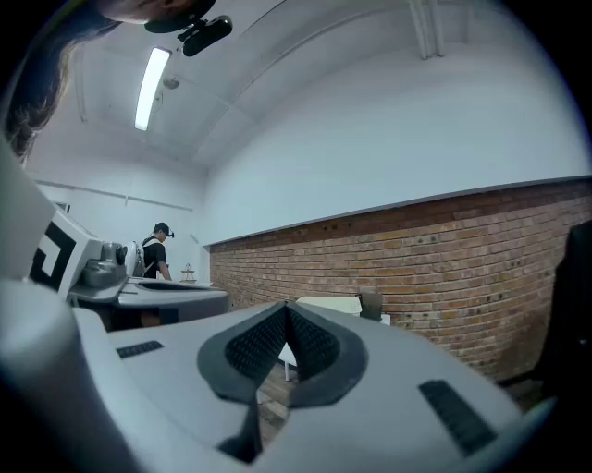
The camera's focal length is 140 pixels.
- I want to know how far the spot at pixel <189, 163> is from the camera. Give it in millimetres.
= 2118
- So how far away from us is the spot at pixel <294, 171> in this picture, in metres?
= 1.12
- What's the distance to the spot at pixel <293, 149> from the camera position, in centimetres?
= 114
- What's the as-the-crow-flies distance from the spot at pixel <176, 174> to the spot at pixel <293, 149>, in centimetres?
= 227
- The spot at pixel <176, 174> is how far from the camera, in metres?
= 1.94
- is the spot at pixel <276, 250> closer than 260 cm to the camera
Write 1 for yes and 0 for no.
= 1
